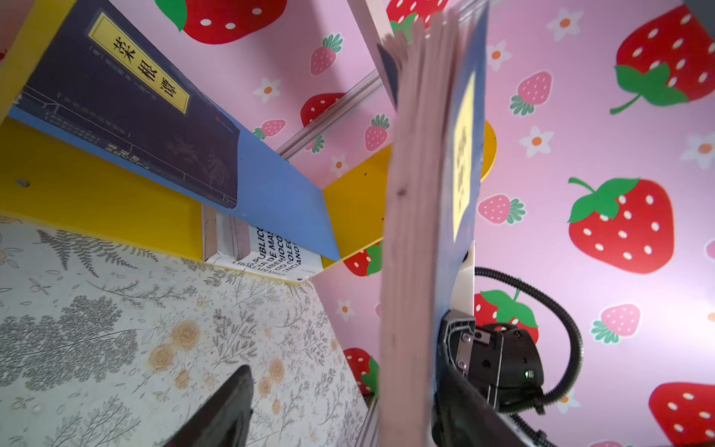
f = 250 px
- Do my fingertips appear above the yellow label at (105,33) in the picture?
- no
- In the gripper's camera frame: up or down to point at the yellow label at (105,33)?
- up
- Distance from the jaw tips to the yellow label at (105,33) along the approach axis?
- approx. 22.8 centimeters
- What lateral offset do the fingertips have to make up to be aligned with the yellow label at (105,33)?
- left: 22.0 centimeters
